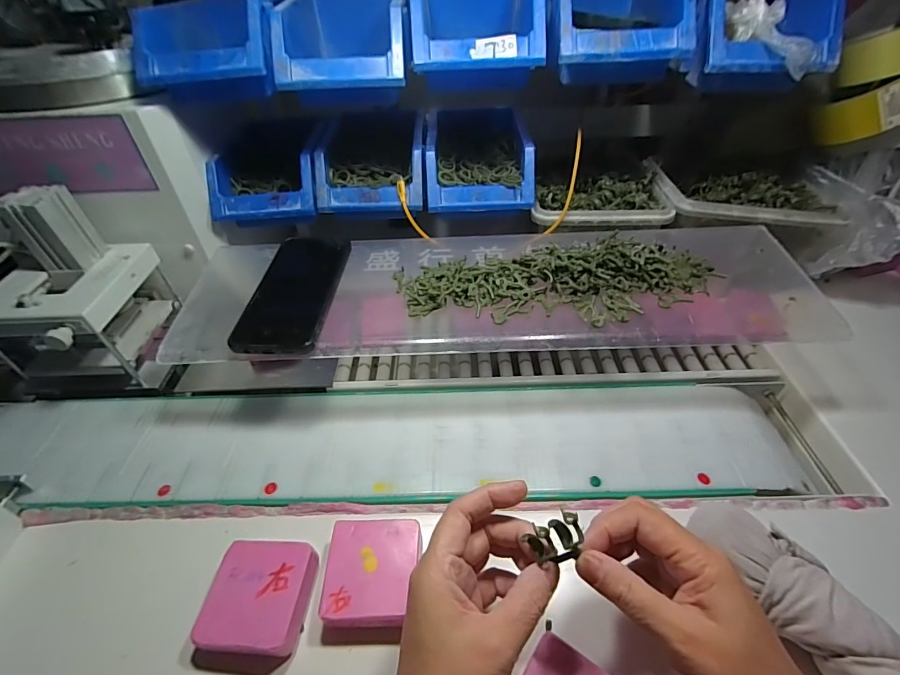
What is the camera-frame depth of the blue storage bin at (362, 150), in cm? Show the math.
Opposite edges: (314, 164), (422, 164)
Physical size parallel to the image plane ≈ 13.7 cm
Size in pixels = 422 − 314 = 108 px
Focal length ≈ 430 px
Depth = focal length × physical size / size in pixels = 430 × 13.7 / 108 = 54.5 cm
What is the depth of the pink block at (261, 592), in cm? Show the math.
Opposite edges: (194, 648), (313, 547)
Physical size parallel to the image plane ≈ 11.3 cm
Size in pixels = √((313 − 194)² + (648 − 547)²) = 156 px
Depth = focal length × physical size / size in pixels = 430 × 11.3 / 156 = 31.1 cm
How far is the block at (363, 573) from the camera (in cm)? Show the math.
Opposite edges: (368, 519), (368, 627)
Physical size parallel to the image plane ≈ 8.0 cm
Size in pixels = 627 − 519 = 108 px
Depth = focal length × physical size / size in pixels = 430 × 8.0 / 108 = 31.9 cm
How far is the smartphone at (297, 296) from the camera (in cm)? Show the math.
Opposite edges: (311, 238), (267, 354)
Physical size parallel to the image plane ≈ 12.4 cm
Size in pixels = √((311 − 267)² + (354 − 238)²) = 124 px
Depth = focal length × physical size / size in pixels = 430 × 12.4 / 124 = 43.0 cm
